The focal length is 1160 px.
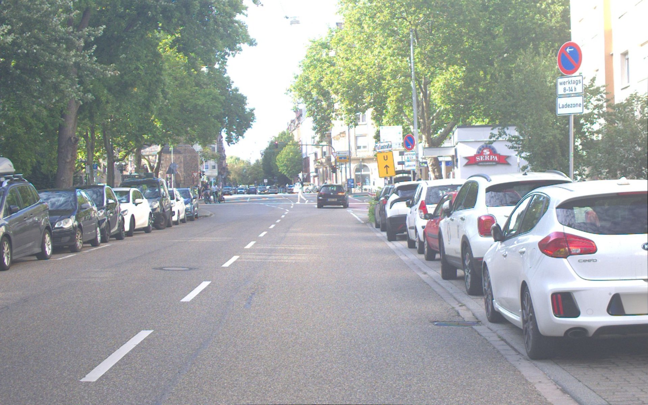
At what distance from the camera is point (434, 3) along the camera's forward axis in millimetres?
73057

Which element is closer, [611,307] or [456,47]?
[611,307]

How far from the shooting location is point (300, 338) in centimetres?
1120

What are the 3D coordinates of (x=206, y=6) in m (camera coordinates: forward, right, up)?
(44.61, -4.46, 7.35)

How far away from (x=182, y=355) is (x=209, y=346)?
0.67m

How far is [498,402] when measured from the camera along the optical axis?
26.2 ft

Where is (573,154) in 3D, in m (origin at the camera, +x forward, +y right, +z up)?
(42.54, 9.27, 1.62)

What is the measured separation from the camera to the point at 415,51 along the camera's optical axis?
76575 mm

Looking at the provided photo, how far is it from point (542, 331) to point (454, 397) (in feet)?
4.61

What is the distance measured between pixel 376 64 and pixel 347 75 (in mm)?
2132

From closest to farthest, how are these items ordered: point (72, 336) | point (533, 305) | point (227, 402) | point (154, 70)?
point (227, 402)
point (533, 305)
point (72, 336)
point (154, 70)

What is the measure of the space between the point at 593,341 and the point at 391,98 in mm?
66156

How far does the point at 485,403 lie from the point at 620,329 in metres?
1.73

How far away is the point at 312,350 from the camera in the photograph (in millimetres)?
10431

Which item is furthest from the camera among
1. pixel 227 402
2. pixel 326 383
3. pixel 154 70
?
pixel 154 70

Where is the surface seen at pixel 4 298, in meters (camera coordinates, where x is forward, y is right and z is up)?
(14.74, -4.05, -1.27)

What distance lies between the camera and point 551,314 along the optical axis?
9.16 meters

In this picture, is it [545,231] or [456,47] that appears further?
[456,47]

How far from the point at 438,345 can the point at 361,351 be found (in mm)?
827

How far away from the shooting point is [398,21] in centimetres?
7379

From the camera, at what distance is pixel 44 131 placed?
46.1 meters

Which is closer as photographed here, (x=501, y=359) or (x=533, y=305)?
(x=533, y=305)

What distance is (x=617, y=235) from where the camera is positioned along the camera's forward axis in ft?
30.4
